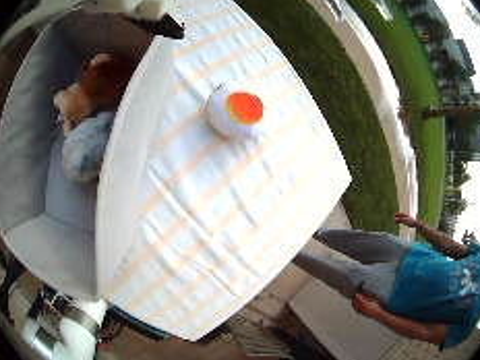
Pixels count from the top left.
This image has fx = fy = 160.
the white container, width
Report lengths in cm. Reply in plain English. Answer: The span of the white container from edge to edge is 8.9 centimetres.
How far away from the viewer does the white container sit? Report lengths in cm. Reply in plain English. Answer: Seen from the camera, the white container lies at a depth of 23.4 centimetres.
